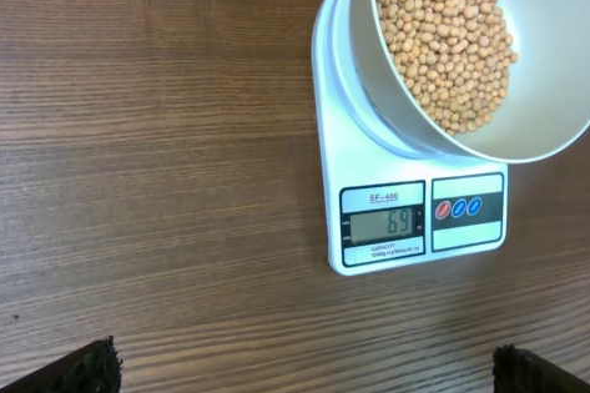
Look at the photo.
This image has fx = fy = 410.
How much left-right adjustment before the fingers are lined up with the white bowl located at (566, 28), in mm? Answer in a sentence. The sideways correction needed to align the end effector with the white bowl is 161 mm right.
How much left-right adjustment before the fingers are lined up with the scale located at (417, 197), in mm? Answer in a sentence. The sideways correction needed to align the end effector with the scale is 72 mm right.
how far do I still have to push forward to be even with the white bowl
In mm, please. Answer in a sentence. The remaining forward travel before the fingers are even with the white bowl is 216 mm.
tcp to the scale along the approach axis, how far
In mm, please. Answer in a sentence. The scale lies ahead of the gripper tips, along the gripper axis, by 197 mm.
Which direction along the image's vertical axis must the gripper shift to point at the white bowl? Answer in a sentence. In image space, the end effector points at the white bowl after moving up.
